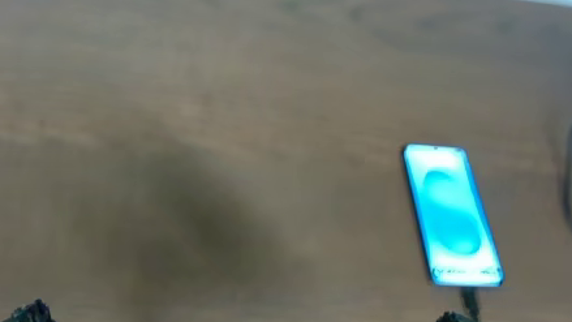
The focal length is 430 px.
Prompt: Measure longest side of the phone located at x=455, y=232.
Response: 15.7 cm

